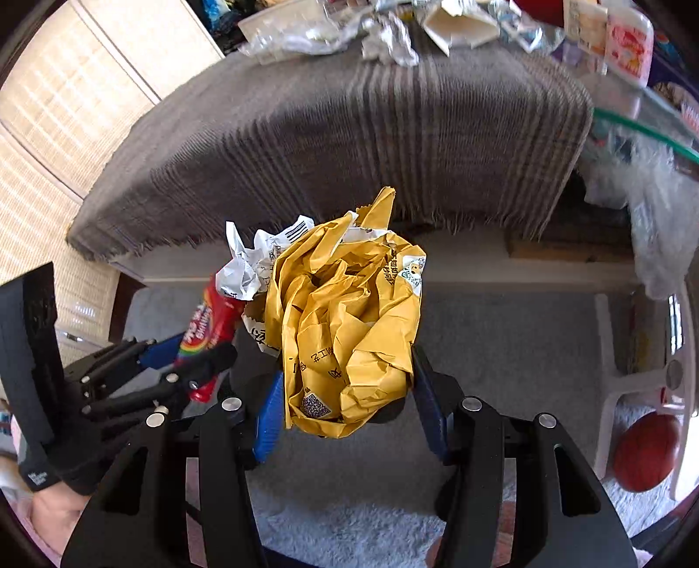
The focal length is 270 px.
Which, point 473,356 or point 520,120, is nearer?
point 520,120

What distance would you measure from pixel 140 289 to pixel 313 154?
94.2cm

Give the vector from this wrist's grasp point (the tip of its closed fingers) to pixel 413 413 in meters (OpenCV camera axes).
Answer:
(0.107, 0.174, 0.276)

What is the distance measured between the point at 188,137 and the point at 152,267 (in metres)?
0.65

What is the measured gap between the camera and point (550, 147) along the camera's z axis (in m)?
0.13

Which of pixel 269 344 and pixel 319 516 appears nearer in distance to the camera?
pixel 269 344

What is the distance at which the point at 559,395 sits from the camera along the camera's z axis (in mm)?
331

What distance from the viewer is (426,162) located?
0.18 meters

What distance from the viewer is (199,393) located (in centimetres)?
14.0

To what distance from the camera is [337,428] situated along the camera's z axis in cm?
10.0

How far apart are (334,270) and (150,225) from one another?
1.205 ft

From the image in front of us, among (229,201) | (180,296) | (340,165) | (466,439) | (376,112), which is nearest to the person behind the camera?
(466,439)

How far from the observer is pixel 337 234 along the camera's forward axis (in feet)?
0.37

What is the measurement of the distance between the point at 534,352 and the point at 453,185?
350mm

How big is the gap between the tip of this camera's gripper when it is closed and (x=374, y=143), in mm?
151

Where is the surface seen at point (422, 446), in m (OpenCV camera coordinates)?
(0.122, 0.265, 0.379)

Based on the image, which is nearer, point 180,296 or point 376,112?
point 376,112

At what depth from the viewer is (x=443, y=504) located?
32.2 cm

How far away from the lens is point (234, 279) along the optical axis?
114 mm

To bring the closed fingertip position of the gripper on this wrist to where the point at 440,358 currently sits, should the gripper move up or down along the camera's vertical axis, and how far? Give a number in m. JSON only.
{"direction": "down", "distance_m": 0.084}

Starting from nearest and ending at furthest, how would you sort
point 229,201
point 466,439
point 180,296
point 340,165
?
point 466,439, point 340,165, point 229,201, point 180,296

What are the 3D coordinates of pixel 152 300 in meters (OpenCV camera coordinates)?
(-0.651, 0.044, 0.719)

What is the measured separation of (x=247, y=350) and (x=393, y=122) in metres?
0.27

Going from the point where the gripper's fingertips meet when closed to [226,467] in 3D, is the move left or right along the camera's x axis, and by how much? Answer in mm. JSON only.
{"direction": "left", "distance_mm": 30}

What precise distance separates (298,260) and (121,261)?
2.806ft

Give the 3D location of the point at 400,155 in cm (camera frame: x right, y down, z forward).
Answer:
(3.9, -10.0, 18.4)

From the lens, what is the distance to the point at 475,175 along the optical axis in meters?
0.18
